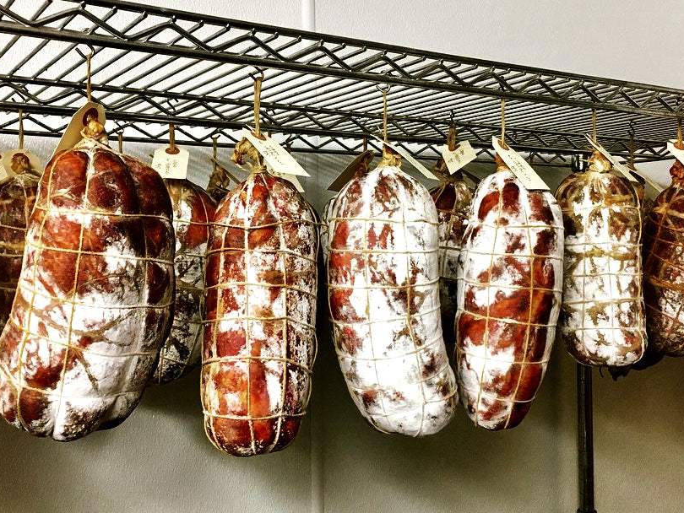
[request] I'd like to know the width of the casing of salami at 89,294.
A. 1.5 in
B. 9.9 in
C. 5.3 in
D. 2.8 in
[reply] C
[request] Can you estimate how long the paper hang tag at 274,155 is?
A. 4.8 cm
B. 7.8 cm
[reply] B
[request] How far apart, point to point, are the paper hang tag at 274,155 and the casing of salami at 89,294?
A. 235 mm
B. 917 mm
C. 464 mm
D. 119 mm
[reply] A
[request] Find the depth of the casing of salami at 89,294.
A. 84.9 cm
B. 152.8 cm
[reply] A
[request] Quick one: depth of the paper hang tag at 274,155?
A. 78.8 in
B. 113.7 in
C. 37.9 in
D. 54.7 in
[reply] C
